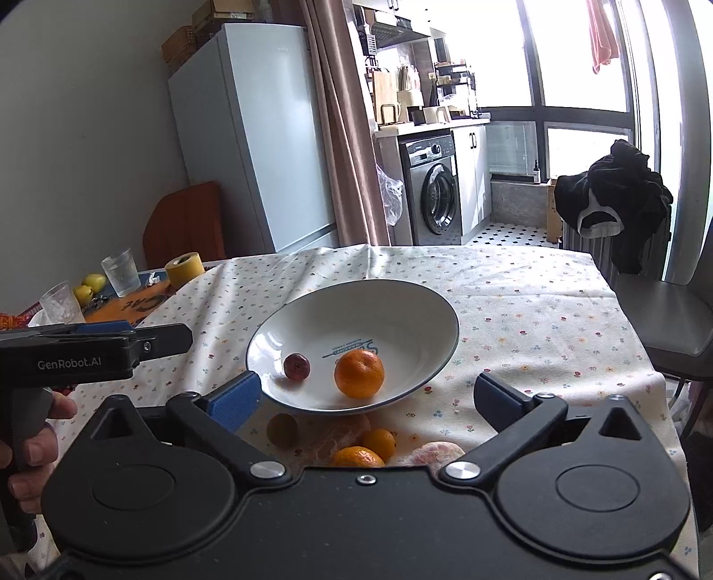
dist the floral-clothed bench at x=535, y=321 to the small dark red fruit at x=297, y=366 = 26.0 centimetres.
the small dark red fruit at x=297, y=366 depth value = 30.6 centimetres.
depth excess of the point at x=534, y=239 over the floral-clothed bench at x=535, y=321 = 196.7 centimetres.
